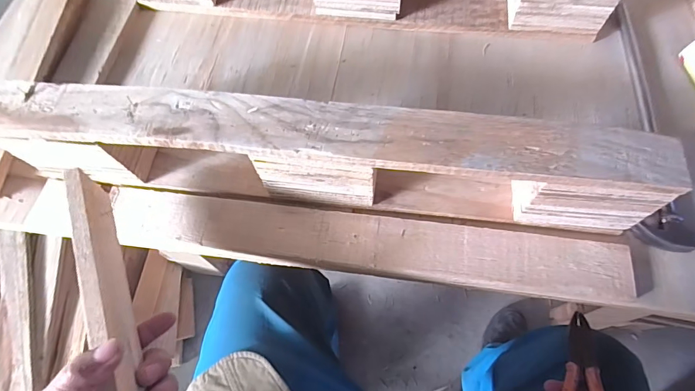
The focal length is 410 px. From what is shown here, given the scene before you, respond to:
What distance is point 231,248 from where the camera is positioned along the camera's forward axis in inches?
17.71

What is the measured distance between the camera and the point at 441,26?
0.580m

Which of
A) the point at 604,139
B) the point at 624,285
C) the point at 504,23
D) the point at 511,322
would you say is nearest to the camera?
the point at 604,139

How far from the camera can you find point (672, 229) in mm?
424

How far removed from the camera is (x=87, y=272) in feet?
1.157

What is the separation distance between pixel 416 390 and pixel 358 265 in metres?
0.672

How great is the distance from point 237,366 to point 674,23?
2.456ft

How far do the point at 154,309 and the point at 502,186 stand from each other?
2.801 ft

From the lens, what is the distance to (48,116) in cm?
40.4

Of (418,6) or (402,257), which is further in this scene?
(418,6)

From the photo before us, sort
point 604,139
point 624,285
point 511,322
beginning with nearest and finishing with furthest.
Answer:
point 604,139 < point 624,285 < point 511,322

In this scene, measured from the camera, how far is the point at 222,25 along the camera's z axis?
0.615 metres

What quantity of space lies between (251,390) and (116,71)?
18.15 inches

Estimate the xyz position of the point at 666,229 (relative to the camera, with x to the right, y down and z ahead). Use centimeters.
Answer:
(34.4, 3.7, 42.8)

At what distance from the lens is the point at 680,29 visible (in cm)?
56.3

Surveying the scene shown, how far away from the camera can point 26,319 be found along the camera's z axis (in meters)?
0.909

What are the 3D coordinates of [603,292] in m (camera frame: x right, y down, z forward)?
(0.262, 0.099, 0.410)

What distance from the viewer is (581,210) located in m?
0.399

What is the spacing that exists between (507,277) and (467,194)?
10.0 centimetres

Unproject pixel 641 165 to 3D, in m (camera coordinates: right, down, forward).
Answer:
(0.258, -0.026, 0.349)

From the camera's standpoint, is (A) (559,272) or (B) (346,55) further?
(B) (346,55)

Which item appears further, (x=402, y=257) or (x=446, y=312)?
(x=446, y=312)

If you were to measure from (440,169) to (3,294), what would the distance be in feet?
3.428
